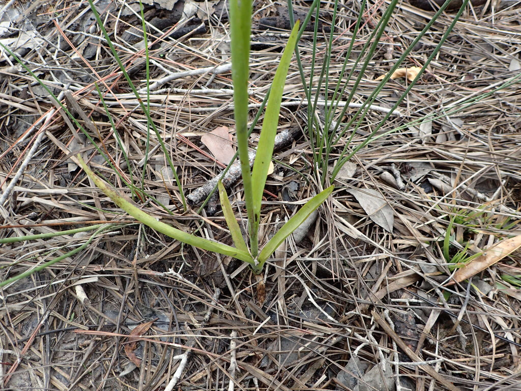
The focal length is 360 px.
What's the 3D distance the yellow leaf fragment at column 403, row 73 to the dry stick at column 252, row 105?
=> Around 0.154 m.
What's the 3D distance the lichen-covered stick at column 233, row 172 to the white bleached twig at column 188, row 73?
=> Around 0.118 m.
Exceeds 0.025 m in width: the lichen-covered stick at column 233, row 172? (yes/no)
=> No.
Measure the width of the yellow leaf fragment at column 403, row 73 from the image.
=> Around 0.014 m.
